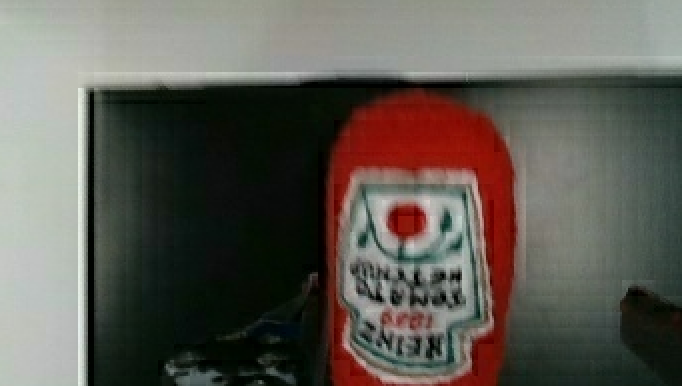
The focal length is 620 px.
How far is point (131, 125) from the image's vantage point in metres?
0.27

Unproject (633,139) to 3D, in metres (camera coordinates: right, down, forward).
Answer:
(0.124, -0.023, 0.261)

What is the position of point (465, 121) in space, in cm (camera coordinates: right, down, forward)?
(4.8, -2.8, 23.9)

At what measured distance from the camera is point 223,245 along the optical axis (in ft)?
0.90

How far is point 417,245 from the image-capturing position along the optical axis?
0.761 feet

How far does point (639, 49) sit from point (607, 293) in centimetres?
10.5

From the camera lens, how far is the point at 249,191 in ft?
0.89

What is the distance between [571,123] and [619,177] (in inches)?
1.21

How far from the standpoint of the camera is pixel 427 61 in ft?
0.88

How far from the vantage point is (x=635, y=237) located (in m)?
0.26

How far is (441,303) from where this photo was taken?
0.760ft

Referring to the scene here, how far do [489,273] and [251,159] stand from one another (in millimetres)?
112

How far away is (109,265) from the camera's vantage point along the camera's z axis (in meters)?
0.28

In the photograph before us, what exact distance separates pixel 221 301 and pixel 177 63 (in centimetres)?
10.7

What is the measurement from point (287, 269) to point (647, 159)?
16.1 centimetres

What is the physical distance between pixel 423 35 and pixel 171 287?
156 millimetres

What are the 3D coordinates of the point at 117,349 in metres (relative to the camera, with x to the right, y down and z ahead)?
(-0.100, 0.069, 0.277)

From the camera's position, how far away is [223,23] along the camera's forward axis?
27.2 cm
